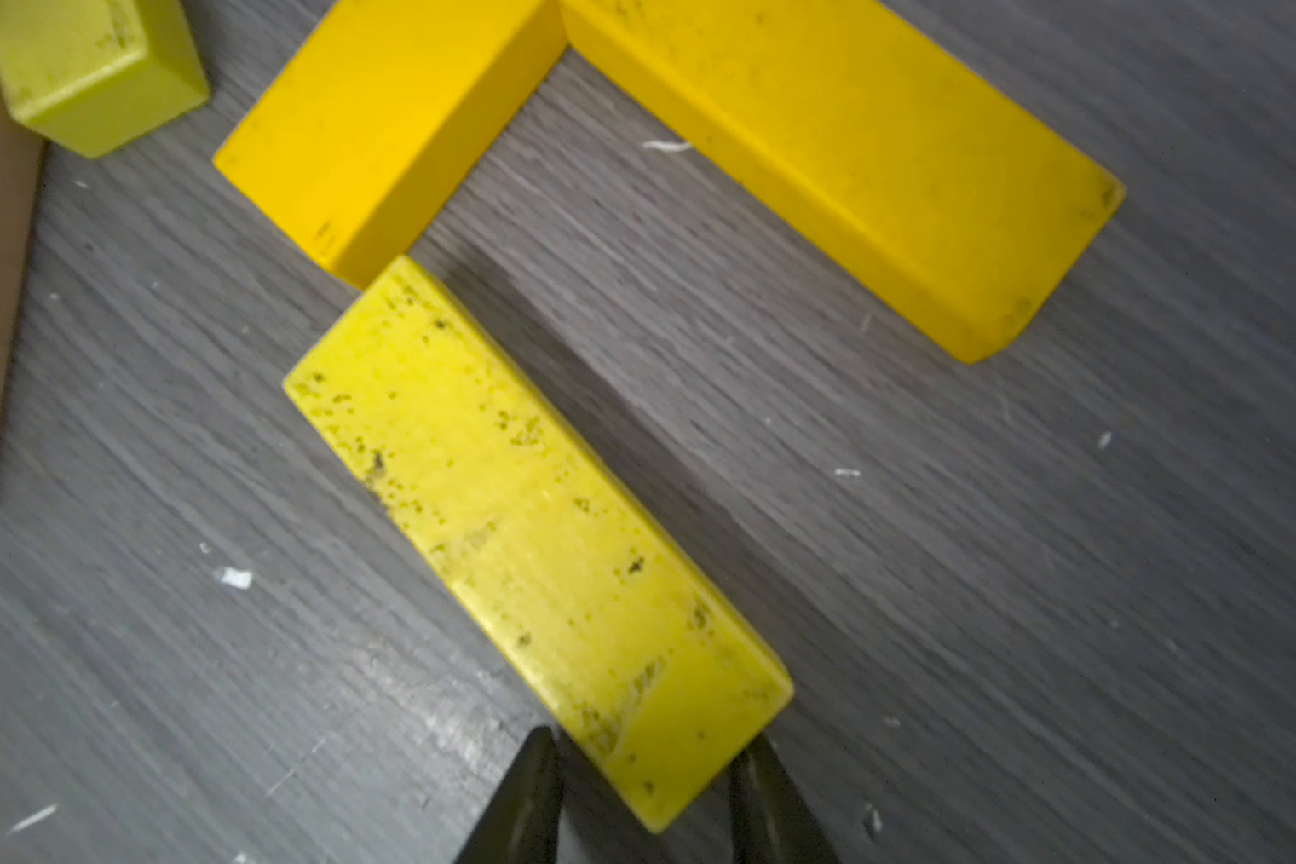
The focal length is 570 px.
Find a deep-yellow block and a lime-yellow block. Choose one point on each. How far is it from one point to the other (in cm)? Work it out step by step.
Deep-yellow block: at (399, 98), depth ≈ 9.6 cm
Lime-yellow block: at (531, 532), depth ≈ 8.7 cm
Offset across the image ≈ 7.1 cm
Depth offset = 9.6 - 8.7 = 0.9 cm
Total distance = √(offset across the image² + depth offset²) = √(7.1² + 0.9²) = 7.2 cm
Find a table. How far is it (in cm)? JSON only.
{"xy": [1107, 575], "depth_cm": 9.3}
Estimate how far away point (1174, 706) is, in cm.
9.1
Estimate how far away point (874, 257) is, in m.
0.090
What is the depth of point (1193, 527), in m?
0.093
